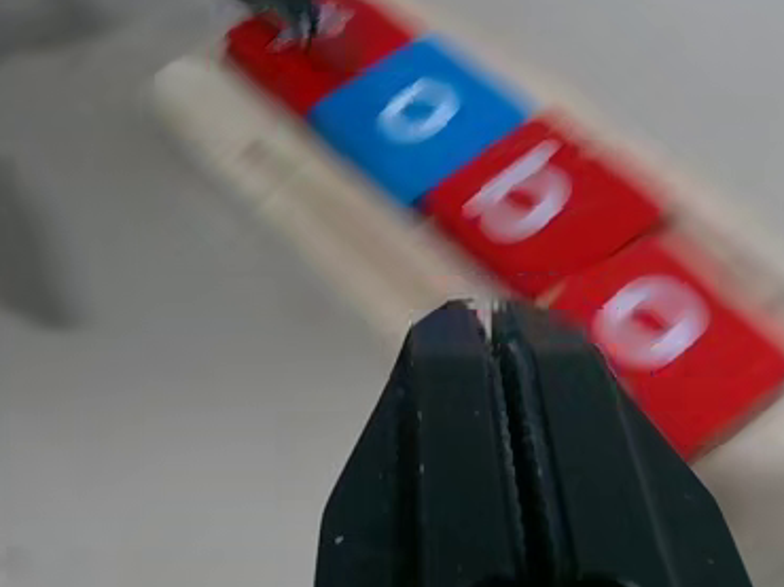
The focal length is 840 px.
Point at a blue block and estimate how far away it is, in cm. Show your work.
Pixel: (420, 113)
Endpoints: (353, 162), (476, 72)
Size in pixels = √((476 - 353)² + (162 - 72)²) = 152 px
Physical size ≈ 3.0 cm
Distance = focal length × physical size / size in pixels = 840 × 3.0 / 152 = 16.6 cm
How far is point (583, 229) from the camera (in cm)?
13.8
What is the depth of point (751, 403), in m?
0.120
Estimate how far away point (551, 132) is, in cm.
15.1
